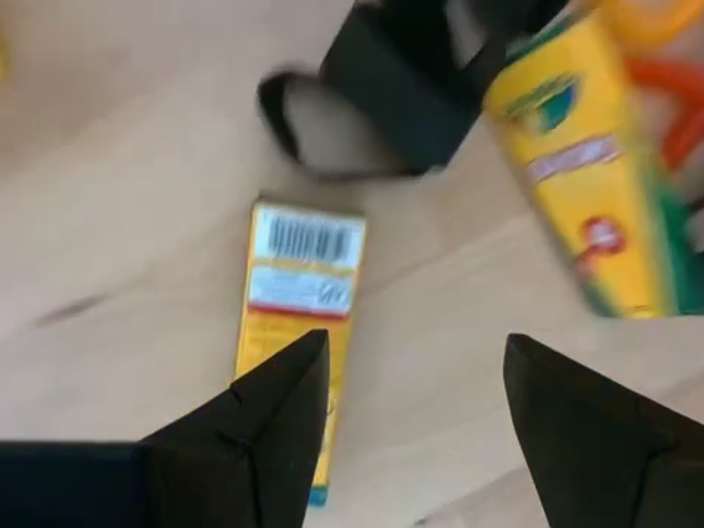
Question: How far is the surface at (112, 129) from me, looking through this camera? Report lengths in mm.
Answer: Approx. 171 millimetres.

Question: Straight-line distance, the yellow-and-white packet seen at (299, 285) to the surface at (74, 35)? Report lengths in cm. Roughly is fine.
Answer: Approx. 11 centimetres.

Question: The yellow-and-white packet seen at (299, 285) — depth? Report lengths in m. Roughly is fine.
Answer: Approx. 0.17 metres.

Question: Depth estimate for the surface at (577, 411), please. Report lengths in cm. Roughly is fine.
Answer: Approx. 7 centimetres.

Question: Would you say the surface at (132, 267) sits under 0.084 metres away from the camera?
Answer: No.

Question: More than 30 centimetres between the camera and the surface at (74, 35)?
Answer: No.

